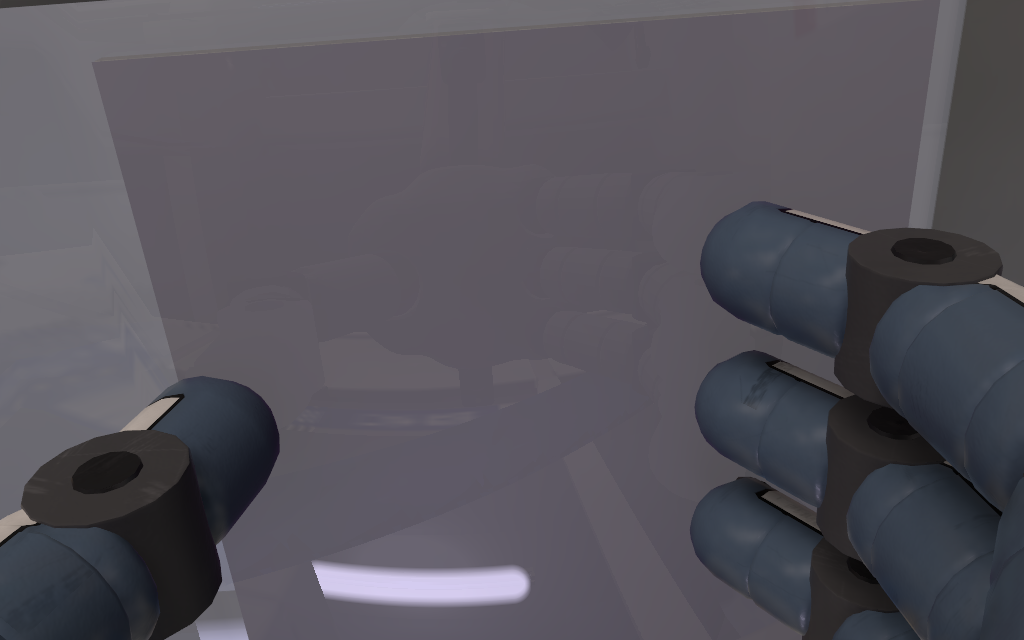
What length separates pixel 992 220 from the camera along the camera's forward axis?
0.441 ft

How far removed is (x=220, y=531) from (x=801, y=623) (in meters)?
0.081

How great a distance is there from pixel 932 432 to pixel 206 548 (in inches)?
3.39

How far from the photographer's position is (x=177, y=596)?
110 millimetres

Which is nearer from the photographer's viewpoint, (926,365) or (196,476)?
(926,365)

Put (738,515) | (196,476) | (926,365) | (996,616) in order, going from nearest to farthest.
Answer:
(996,616), (926,365), (196,476), (738,515)

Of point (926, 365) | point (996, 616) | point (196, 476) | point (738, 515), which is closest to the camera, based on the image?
point (996, 616)

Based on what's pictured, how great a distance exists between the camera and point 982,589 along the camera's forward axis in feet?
0.291

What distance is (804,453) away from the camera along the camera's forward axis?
116mm

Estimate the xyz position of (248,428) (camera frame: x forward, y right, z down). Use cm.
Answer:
(12.5, -3.7, 1.5)

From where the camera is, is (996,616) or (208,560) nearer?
(996,616)

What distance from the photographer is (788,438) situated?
0.118 metres

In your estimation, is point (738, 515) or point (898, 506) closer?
point (898, 506)

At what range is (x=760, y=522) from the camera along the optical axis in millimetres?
133

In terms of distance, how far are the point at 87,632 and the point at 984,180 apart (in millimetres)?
131

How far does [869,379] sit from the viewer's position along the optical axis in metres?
0.103

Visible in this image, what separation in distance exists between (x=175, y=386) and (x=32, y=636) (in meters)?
0.045

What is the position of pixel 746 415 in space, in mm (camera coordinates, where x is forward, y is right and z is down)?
(123, 32, 13)

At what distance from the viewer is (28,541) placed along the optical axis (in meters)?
0.097

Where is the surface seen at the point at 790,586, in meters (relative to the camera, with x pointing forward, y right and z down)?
(0.126, 0.039, 0.037)

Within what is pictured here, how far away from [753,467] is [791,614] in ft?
0.072

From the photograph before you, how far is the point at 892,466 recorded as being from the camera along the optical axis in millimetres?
105

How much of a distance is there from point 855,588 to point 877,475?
0.022m
